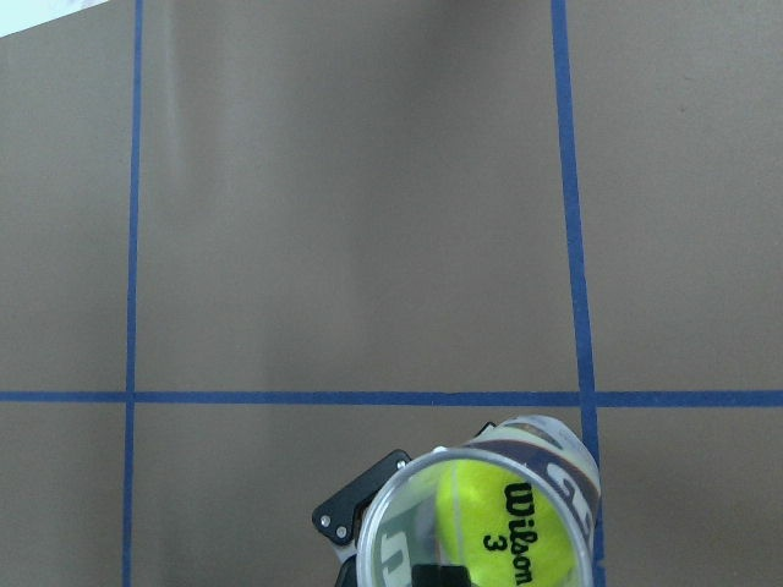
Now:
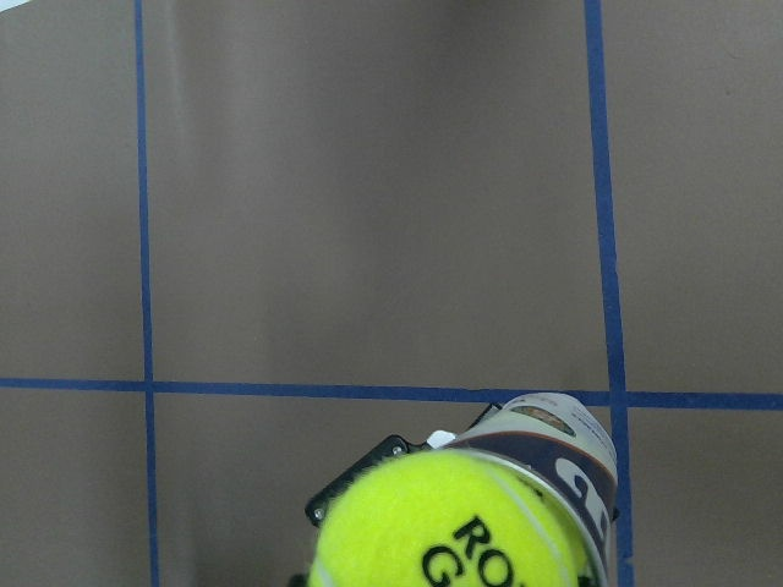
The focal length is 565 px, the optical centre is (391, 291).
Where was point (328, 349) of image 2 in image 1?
[309, 355]
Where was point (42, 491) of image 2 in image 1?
[13, 506]
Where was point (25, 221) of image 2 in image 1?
[13, 235]
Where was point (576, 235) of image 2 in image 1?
[547, 243]
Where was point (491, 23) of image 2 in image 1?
[467, 50]
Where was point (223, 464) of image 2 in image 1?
[201, 473]
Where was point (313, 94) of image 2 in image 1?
[301, 114]
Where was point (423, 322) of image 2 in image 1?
[402, 327]
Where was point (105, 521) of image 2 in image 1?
[78, 536]
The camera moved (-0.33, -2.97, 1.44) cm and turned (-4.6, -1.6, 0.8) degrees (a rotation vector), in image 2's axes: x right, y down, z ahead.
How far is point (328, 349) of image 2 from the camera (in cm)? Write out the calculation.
Match in image 1: (309, 355)
Lens distortion: small
Without the rotation = (309, 355) rotated by (4.6, 1.6, -0.8) degrees = (326, 310)
Shift in y = 310 - 349 = -39 px
Pixels from centre = 310 - 291 = 19 px
Depth = (focal length * move down - pixels from centre * move ahead) / shift = (565 * (-2.97) - 19 * 1.44) / (-39) = (-1678.05 - 27.36) / (-39) = -1705.41 / (-39) = 43.7 cm
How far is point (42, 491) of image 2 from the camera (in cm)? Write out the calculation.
Match in image 1: (13, 506)
Lens distortion: small
Without the rotation = (13, 506) rotated by (4.6, 1.6, -0.8) degrees = (48, 457)
Shift in y = 457 - 491 = -34 px
Pixels from centre = 457 - 291 = 166 px
Depth = (focal length * move down - pixels from centre * move ahead) / shift = (565 * (-2.97) - 166 * 1.44) / (-34) = (-1678.05 - 239.04) / (-34) = -1917.09 / (-34) = 56.4 cm
